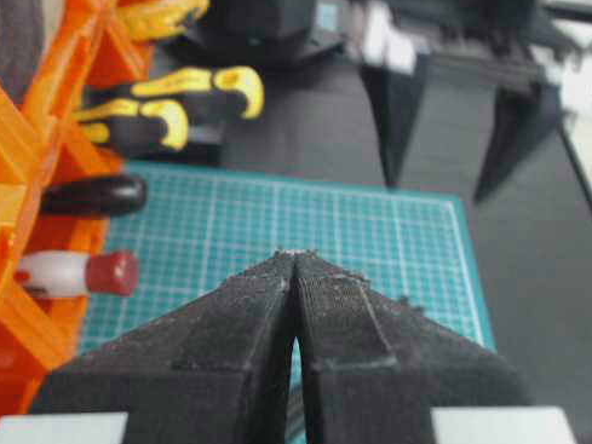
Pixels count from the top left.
Estimate the camera's range to point 168,91. Use inches. Answer in JSON. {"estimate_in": 15.1}
What's the z-distance of point 294,39 from the camera, in inches? Answer in JSON. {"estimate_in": 29.8}
What distance separates point 59,119 from the camera, in inches? Answer in JSON. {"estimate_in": 10.0}
If I'm looking through this camera, how far away is point 156,58, in inches? Answer in JSON. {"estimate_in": 28.6}
Point 404,293 is how far from the camera, in inches? Answer in JSON. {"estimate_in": 21.6}
how far away is point 294,39 from point 59,119
Use inches. Answer in JSON. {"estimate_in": 20.8}
